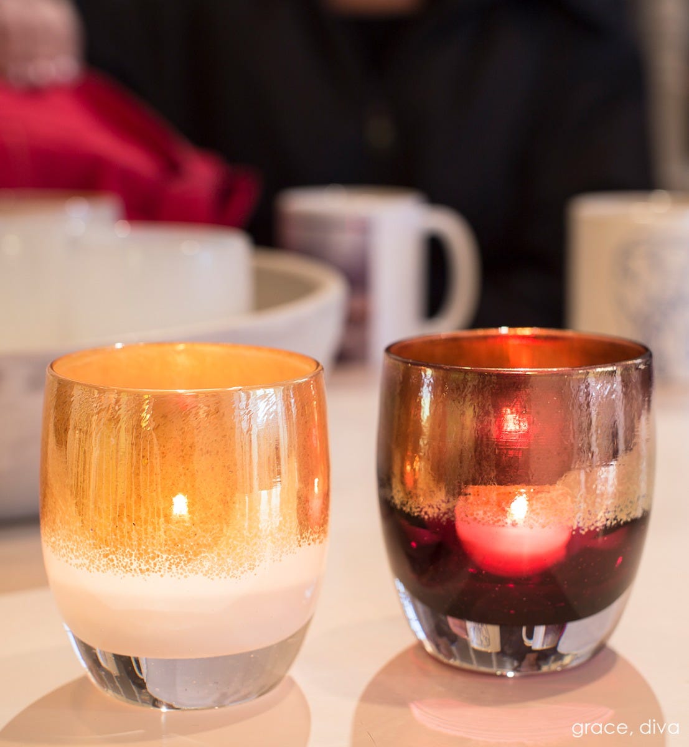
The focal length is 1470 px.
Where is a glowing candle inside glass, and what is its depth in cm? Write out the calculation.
Position in the image: (513, 526)
Edge pixels: (455, 526), (570, 528)
Apparent span = √((570 - 455)² + (528 - 526)²) = 115 px
True span ≈ 2.9 cm
Distance from the camera = focal length × true span / apparent span = 1470 × 2.9 / 115 = 37.1 cm
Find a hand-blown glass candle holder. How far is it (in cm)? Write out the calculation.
Position in the image: (183, 515)
Edge pixels: (183, 344), (187, 706)
Apparent span = √((187 - 183)² + (706 - 344)²) = 362 px
True span ≈ 8.9 cm
Distance from the camera = focal length × true span / apparent span = 1470 × 8.9 / 362 = 36.1 cm
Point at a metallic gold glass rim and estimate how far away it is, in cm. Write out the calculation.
Position in the image: (186, 347)
Edge pixels: (49, 365), (320, 365)
Apparent span = 320 - 49 = 271 px
True span ≈ 7.2 cm
Distance from the camera = focal length × true span / apparent span = 1470 × 7.2 / 271 = 39.1 cm
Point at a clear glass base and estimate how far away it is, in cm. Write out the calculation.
Position in the image: (188, 675)
Edge pixels: (89, 676), (287, 670)
Apparent span = √((287 - 89)² + (676 - 670)²) = 198 px
True span ≈ 5.0 cm
Distance from the camera = focal length × true span / apparent span = 1470 × 5.0 / 198 = 37.1 cm
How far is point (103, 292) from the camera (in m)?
0.61
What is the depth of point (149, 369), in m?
0.40
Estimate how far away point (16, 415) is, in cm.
47.2
